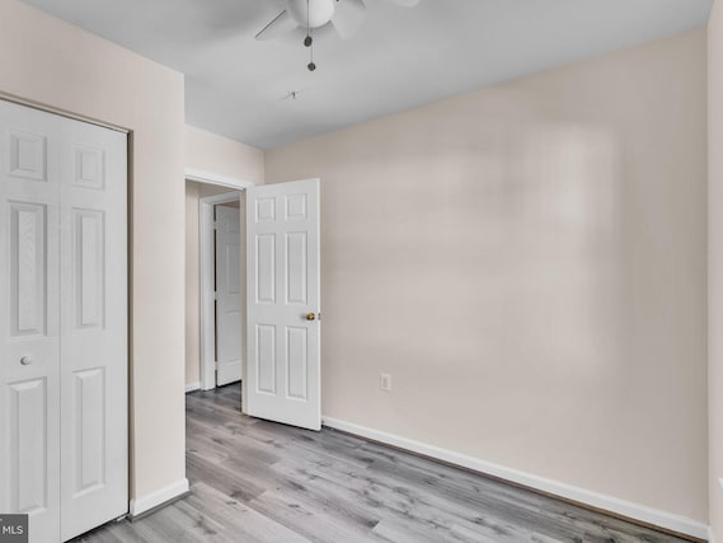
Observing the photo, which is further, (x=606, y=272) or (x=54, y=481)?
(x=606, y=272)

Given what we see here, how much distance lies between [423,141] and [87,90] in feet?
6.44

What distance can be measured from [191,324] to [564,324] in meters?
3.56

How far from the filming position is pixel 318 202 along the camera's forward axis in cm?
308

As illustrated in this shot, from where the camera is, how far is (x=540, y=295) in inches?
91.3

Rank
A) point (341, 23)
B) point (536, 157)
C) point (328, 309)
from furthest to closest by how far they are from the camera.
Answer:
1. point (328, 309)
2. point (536, 157)
3. point (341, 23)

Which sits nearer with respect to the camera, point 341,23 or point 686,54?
point 341,23

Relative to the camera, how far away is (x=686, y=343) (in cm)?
194

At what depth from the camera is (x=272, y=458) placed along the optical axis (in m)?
2.68

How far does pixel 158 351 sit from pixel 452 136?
7.30 feet

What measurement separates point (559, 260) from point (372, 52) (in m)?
1.51

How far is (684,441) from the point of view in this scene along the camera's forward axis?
6.39ft

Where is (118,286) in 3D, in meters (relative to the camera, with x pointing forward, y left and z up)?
(1.98, 1.24, -0.08)

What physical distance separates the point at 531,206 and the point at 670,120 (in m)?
0.72

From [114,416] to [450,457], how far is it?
2.00 metres

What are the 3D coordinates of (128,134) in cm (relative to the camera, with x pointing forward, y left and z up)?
(204, 122, 72)

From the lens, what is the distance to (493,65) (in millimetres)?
2225

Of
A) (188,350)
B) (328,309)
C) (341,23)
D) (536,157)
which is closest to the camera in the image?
(341,23)

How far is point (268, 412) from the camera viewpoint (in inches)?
132

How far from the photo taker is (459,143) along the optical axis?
2616 mm

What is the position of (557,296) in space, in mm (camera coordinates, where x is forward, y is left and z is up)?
(2268, -1092, -143)

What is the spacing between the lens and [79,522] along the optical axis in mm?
1817

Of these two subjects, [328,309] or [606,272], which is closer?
[606,272]
